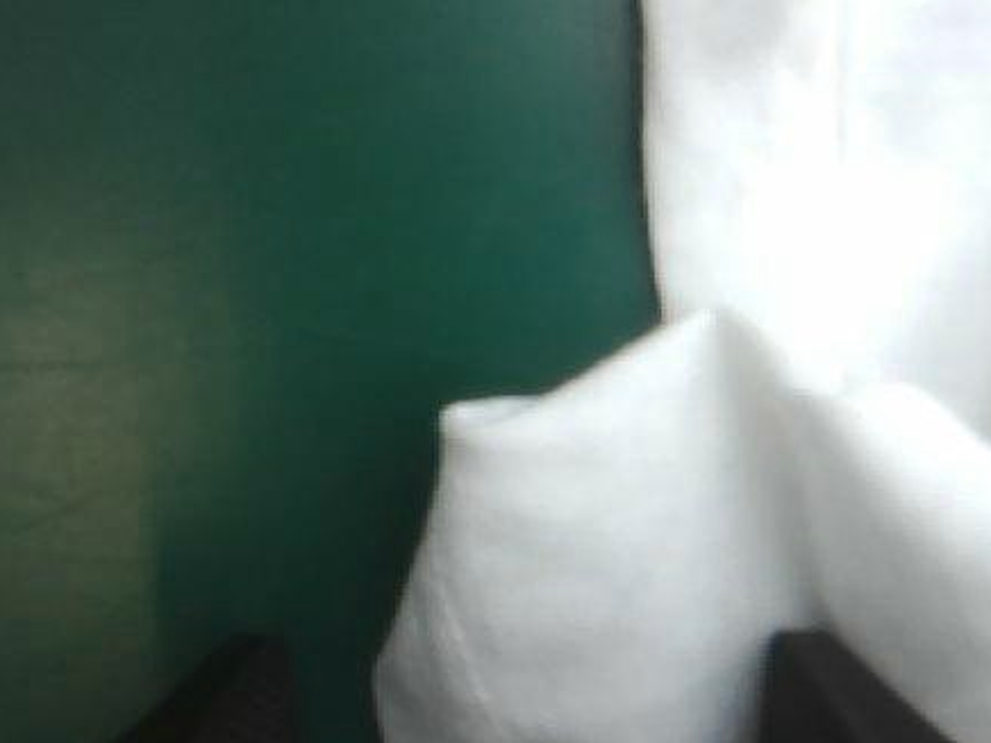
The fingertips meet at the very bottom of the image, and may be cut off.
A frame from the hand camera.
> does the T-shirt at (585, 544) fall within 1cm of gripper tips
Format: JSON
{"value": false}
